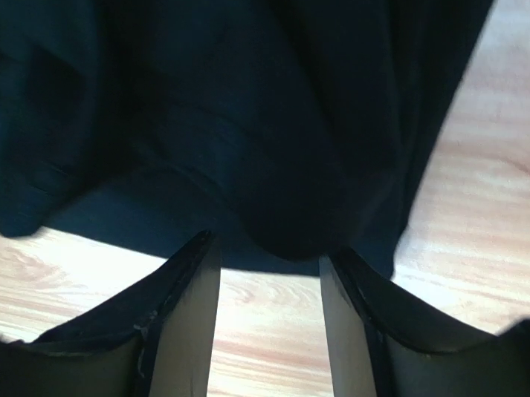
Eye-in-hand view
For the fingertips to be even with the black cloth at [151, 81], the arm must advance 4.6 centimeters.
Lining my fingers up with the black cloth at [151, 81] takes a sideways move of 3.8 centimeters to the left.
